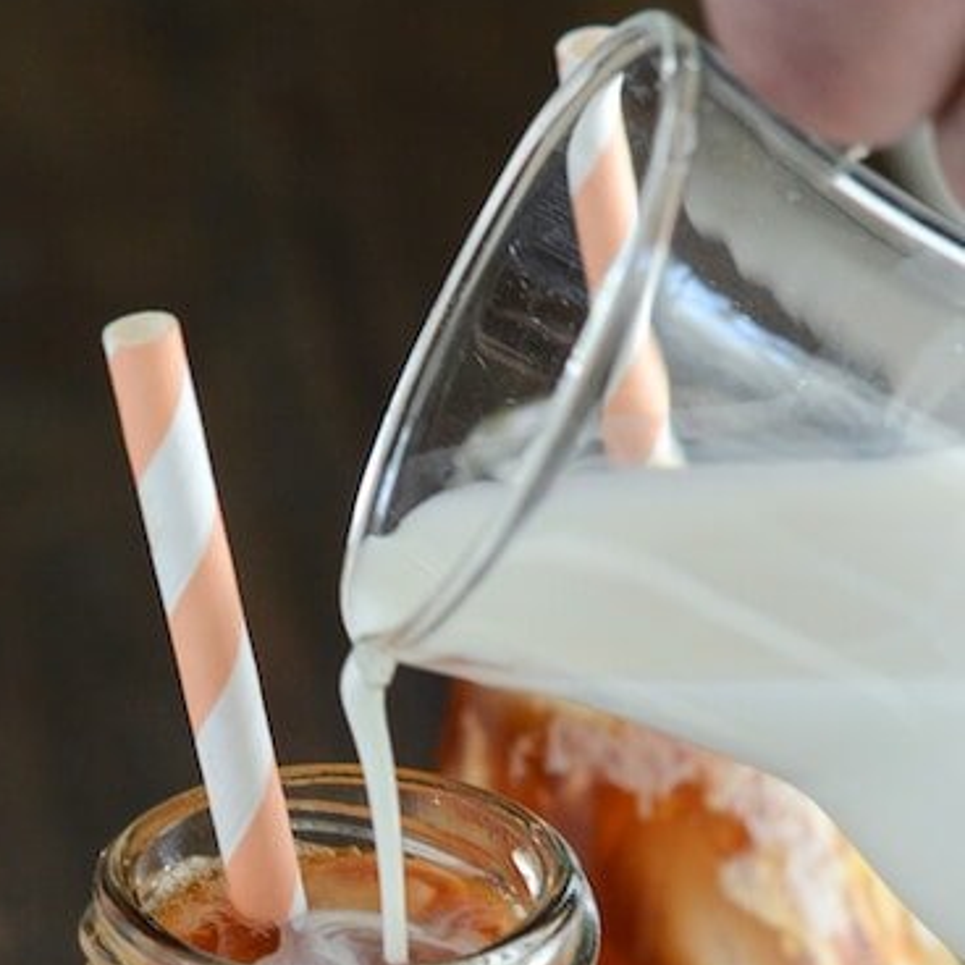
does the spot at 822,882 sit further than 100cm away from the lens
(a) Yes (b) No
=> b
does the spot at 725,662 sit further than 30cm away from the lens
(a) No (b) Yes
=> b
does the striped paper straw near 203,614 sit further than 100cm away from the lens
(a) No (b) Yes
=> a
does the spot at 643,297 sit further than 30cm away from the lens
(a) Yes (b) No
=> a
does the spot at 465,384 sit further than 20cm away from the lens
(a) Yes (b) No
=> a
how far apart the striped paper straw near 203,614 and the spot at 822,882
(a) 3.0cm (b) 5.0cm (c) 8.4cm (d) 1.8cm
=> c
